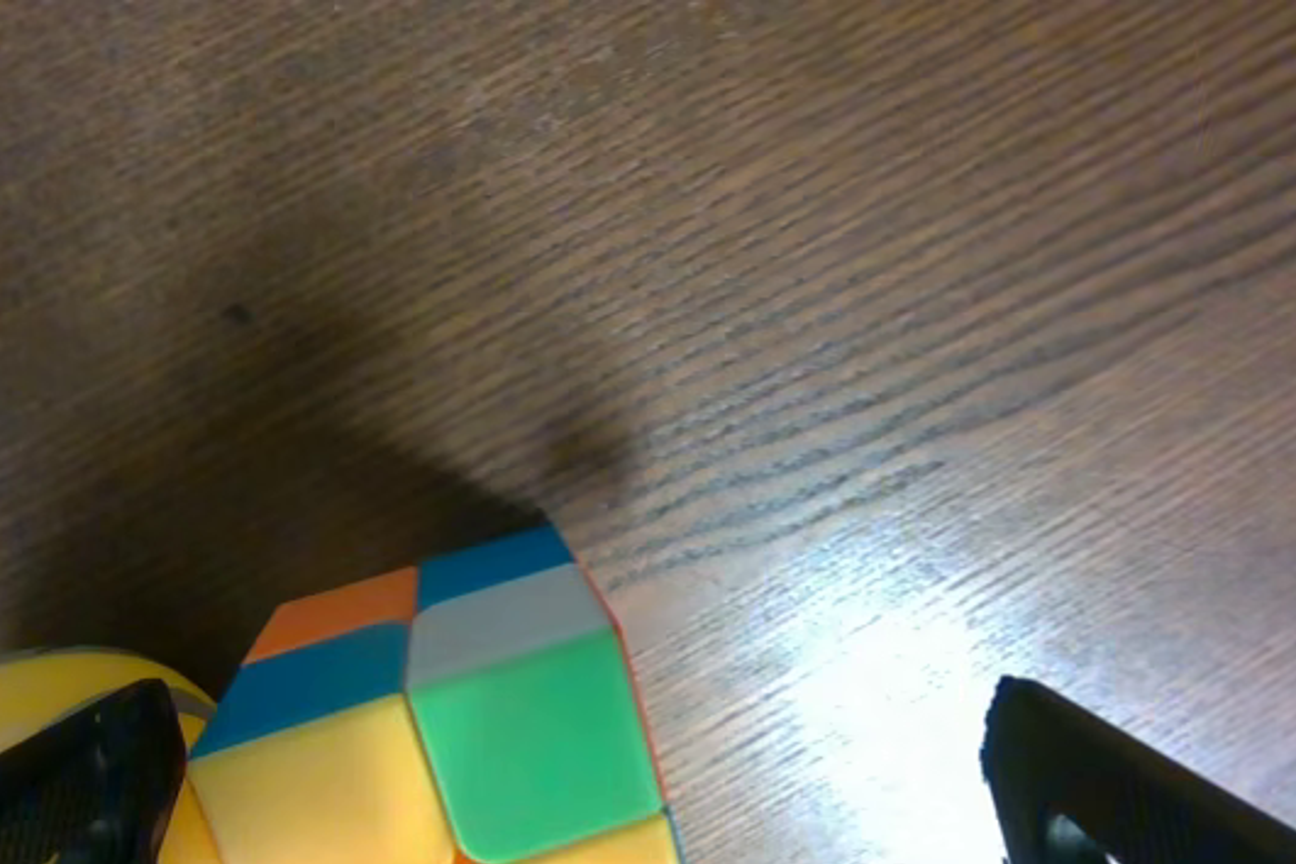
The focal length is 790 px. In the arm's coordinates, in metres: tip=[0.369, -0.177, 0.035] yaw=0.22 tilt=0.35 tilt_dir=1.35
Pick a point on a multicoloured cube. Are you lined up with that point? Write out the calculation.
Multicoloured cube: pixel (447, 718)
Going straight down, the gripper lands at: (559, 727)
Offset right in the picture ≈ -0.013 m
Offset up in the picture ≈ 0.005 m
Picture right, in the arm's axes = (cos(yaw), sin(yaw)) = (cos(0.22), sin(0.22)) = (0.976, 0.218)
Picture up, in the arm's axes = (-sin(yaw), cos(yaw)) = (-0.218, 0.976)
Move = offset right × picture right + offset up × picture up = -0.013 × (0.976, 0.218) + 0.005 × (-0.218, 0.976) = (-0.014, 0.002) m
New position = tip + move = (0.369, -0.177) + (-0.014, 0.002) = (0.355, -0.175) m
Length of the move = √((-0.014)² + 0.002²) = 0.014 m
Lined up (within 0.02 m)? 0.014 < 0.02, so yes
